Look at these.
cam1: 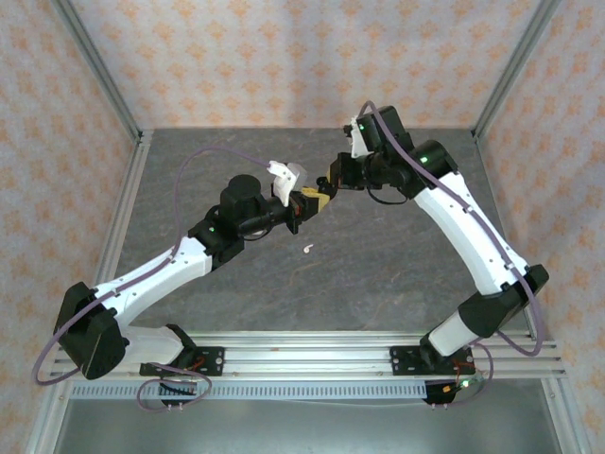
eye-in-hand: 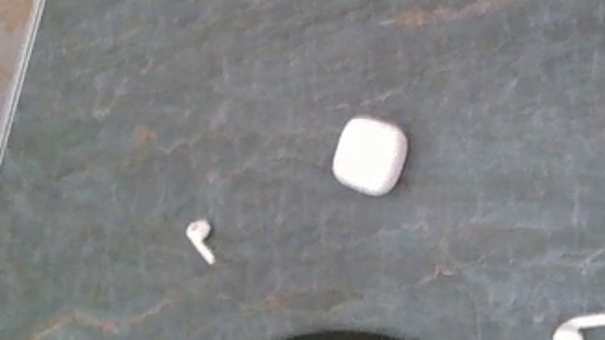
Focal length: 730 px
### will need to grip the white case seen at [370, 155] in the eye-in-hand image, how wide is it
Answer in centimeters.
4.5

